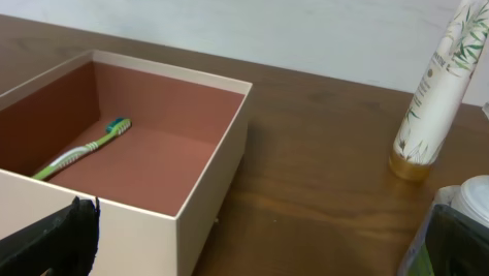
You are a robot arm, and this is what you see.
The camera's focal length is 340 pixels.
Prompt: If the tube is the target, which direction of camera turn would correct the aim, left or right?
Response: right

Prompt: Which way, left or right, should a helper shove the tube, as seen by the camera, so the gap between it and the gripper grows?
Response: right

